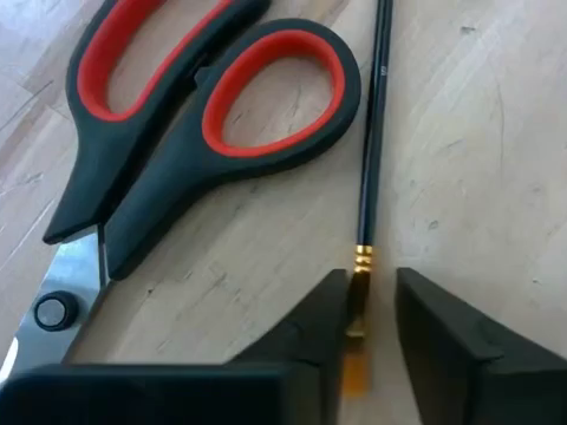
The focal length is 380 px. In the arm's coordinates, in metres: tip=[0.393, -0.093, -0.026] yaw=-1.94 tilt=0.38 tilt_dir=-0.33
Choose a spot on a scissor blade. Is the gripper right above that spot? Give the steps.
Scissor blade: pixel (76, 278)
Where the gripper would land: (372, 283)
Error right in the image ≈ -0.082 m
Error up in the image ≈ 0.001 m
Image right, in the arm's axes = (cos(yaw), sin(yaw)) = (cos(-1.94), sin(-1.94)) = (-0.361, -0.933)
Image up, in the arm's axes = (-sin(yaw), cos(yaw)) = (0.933, -0.361)
Move = error right * image right + error up * image up = -0.082 * (-0.361, -0.933) + 0.001 * (0.933, -0.361) = (0.031, 0.076) m
New position = tip + move = (0.393, -0.093) + (0.031, 0.076) = (0.424, -0.017) m
Length of the move = sqrt(0.031^2 + 0.076^2) = 0.082 m
Lined up (within 0.02 m)? 0.082 >= 0.02, so no
